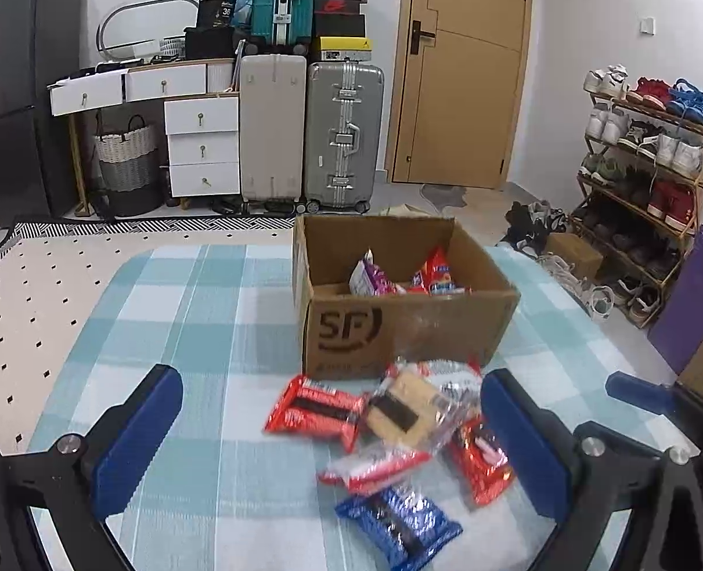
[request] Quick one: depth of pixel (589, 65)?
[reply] About 196 cm.
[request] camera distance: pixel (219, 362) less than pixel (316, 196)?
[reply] Yes.
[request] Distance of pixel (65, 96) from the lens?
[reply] Somewhere near 143 cm.
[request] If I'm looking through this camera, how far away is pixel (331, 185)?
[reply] Depth: 220 cm.
